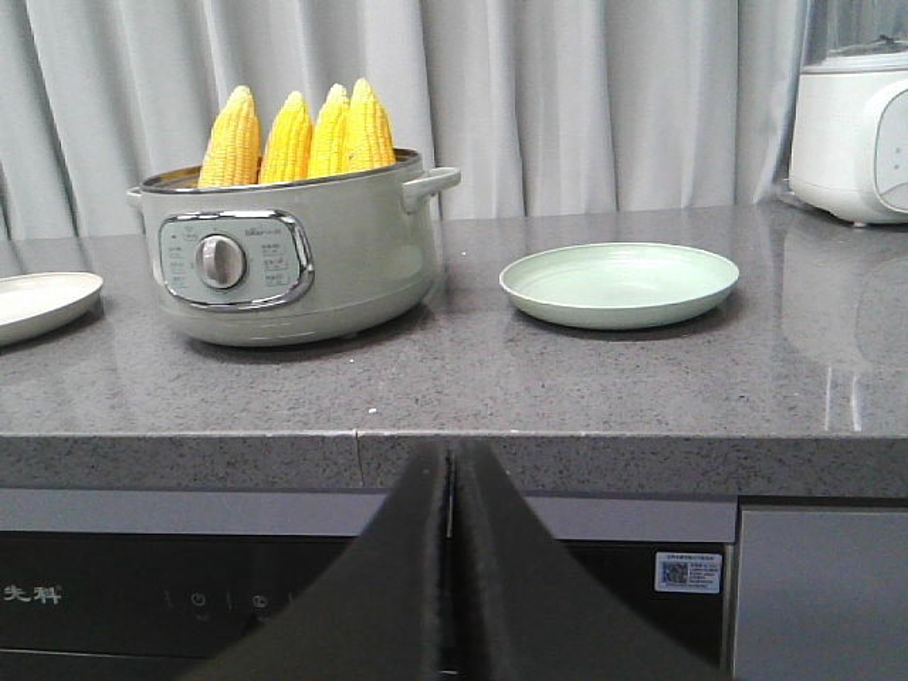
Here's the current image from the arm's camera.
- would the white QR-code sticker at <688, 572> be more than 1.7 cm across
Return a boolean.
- True
